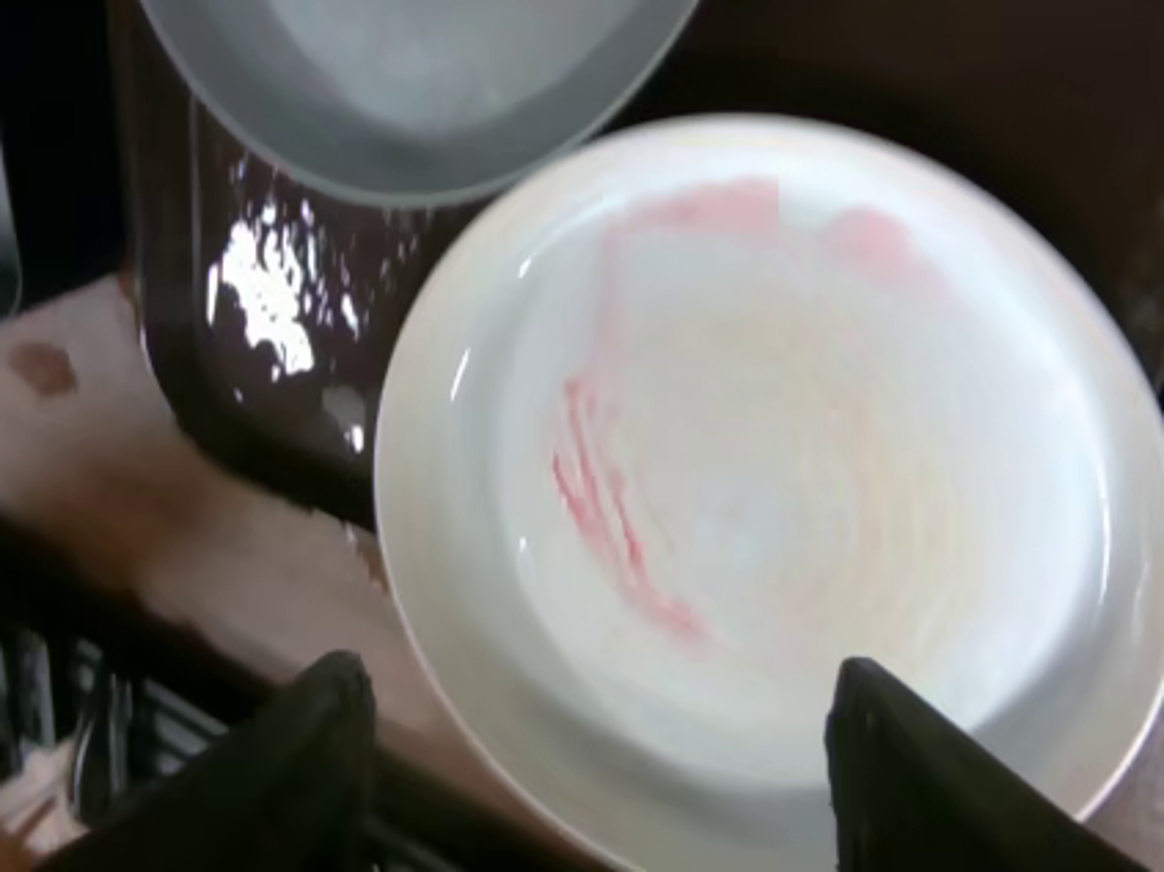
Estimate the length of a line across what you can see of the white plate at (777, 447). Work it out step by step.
Physical size: about 19.7 cm
Opposite edges: (389, 567), (1155, 412)
Apparent size = sqrt((1155 - 389)^2 + (567 - 412)^2) = 782 px
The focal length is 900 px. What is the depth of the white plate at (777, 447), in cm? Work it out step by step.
Depth = focal length * physical size / apparent size = 900 * 19.7 / 782 = 22.7 cm
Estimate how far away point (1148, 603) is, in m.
0.18
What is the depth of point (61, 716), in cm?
38.9
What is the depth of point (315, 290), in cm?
27.8
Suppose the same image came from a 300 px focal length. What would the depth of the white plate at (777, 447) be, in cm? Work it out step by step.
Depth = focal length * physical size / apparent size = 300 * 19.7 / 782 = 7.6 cm
